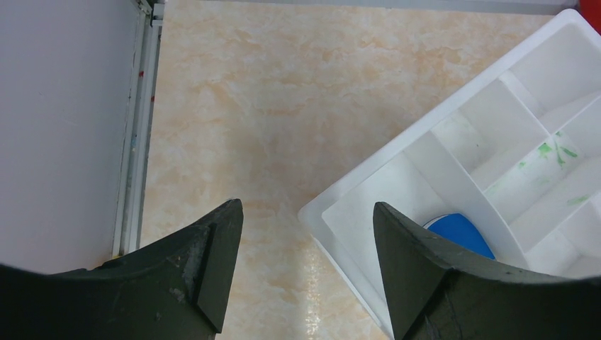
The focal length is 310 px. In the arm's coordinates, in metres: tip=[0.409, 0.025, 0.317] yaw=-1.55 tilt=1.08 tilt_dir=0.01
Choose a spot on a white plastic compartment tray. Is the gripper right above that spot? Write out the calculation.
White plastic compartment tray: at (495, 159)
Where the gripper would land: (303, 214)
Gap right in the image: about 0.149 m
Gap up in the image: about 0.046 m
Image right, in the arm's axes = (cos(yaw), sin(yaw)) = (cos(-1.55), sin(-1.55)) = (0.021, -1.000)
Image up, in the arm's axes = (-sin(yaw), cos(yaw)) = (1.000, 0.021)
Move = gap right * image right + gap up * image up = 0.149 * (0.021, -1.000) + 0.046 * (1.000, 0.021) = (0.049, -0.148) m
Goal = tip + move = (0.409, 0.025) + (0.049, -0.148) = (0.458, -0.123) m
Distance to move = sqrt(0.049^2 + (-0.148)^2) = 0.156 m
Lined up (within 0.02 m)? 0.156 >= 0.02, so no
